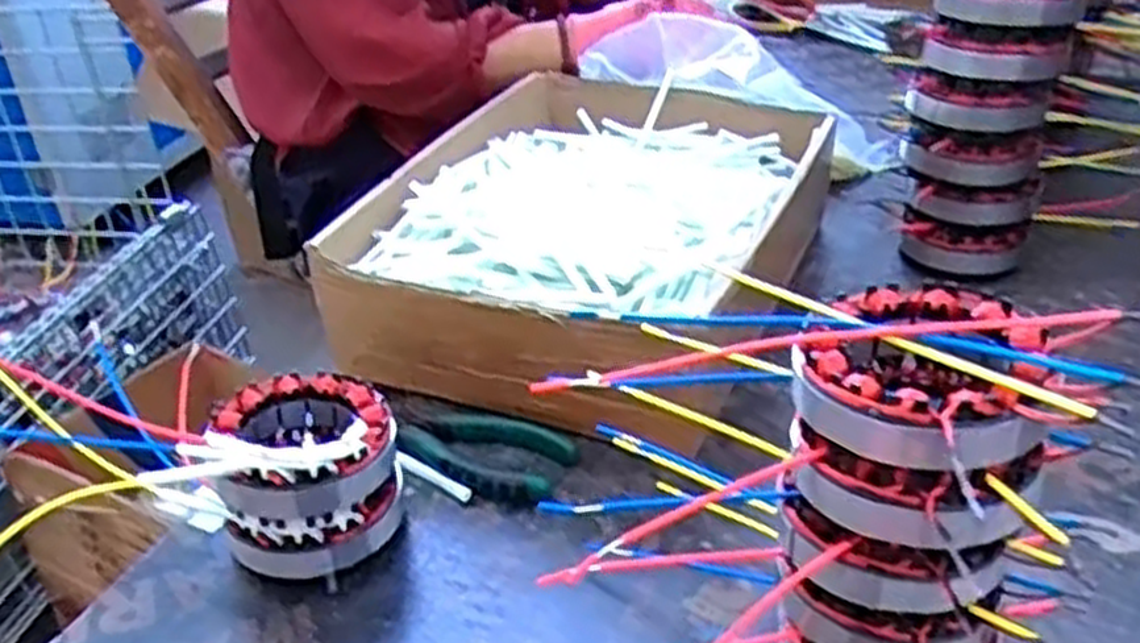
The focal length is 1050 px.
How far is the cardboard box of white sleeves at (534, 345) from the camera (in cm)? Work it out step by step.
Opposite edges: (308, 243), (811, 239)
Real size ≈ 33.0 cm
Apparent size = √((811 − 308)² + (243 − 239)²) = 503 px
Depth = focal length × real size ÷ apparent size = 1050 × 33.0 ÷ 503 = 68.9 cm
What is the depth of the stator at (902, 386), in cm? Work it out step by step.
Opposite edges: (805, 423), (1045, 425)
Real size ≈ 8.4 cm
Apparent size = √((1045 − 805)² + (425 − 423)²) = 240 px
Depth = focal length × real size ÷ apparent size = 1050 × 8.4 ÷ 240 = 36.8 cm
